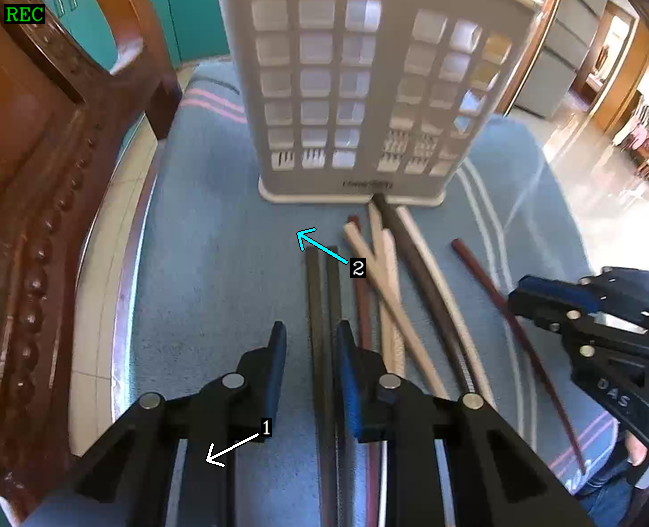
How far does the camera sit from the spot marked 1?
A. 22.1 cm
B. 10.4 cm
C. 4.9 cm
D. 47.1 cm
C. 4.9 cm

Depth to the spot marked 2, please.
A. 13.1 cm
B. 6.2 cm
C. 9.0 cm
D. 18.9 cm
D. 18.9 cm

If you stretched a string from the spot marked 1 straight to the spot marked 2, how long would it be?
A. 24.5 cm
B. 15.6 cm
B. 15.6 cm

